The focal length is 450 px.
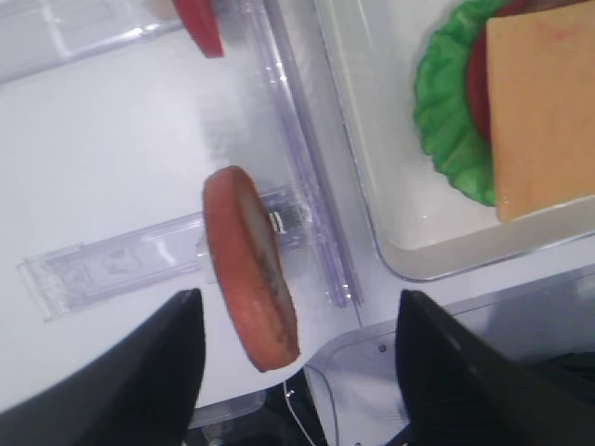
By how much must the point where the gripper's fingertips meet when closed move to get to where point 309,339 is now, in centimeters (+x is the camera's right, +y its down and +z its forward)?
(0.6, 6.1, 17.4)

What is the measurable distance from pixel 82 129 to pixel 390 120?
6.57 inches

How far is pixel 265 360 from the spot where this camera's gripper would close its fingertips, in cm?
7.5

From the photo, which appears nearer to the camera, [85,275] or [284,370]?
[85,275]

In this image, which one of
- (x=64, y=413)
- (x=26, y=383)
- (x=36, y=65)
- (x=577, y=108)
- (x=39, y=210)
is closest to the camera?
(x=64, y=413)

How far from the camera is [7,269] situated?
0.264 metres

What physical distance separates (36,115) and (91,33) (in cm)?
5.2

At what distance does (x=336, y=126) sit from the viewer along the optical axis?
9.92 inches

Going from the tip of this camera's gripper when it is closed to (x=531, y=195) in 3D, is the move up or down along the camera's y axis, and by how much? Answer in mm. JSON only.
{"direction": "up", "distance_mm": 31}

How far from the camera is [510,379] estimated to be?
7.6 cm

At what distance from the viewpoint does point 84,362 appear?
11.27 inches

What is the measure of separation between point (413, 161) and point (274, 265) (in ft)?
0.348

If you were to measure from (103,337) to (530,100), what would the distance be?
26.8 centimetres

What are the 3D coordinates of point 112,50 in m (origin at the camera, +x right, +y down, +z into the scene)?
(-0.095, -0.077, 0.233)

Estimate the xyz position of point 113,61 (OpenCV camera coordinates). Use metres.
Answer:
(-0.094, -0.072, 0.234)

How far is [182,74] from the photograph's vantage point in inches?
9.41

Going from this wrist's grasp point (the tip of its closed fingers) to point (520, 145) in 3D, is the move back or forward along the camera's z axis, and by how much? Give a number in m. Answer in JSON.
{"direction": "forward", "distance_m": 0.085}

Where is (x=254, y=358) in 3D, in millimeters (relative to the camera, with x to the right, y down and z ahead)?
(-18, 63, 185)

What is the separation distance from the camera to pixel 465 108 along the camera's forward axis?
0.233 m

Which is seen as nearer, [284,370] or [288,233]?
[288,233]

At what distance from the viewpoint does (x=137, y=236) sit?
26.3 centimetres

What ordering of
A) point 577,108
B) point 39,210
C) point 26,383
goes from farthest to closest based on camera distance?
point 26,383 → point 39,210 → point 577,108

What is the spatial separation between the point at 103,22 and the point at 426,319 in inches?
8.41

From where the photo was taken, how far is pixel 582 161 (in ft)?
0.708

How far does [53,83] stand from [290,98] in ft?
0.399

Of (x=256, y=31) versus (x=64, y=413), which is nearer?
(x=64, y=413)

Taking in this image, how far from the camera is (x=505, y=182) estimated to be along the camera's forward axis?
8.27 inches
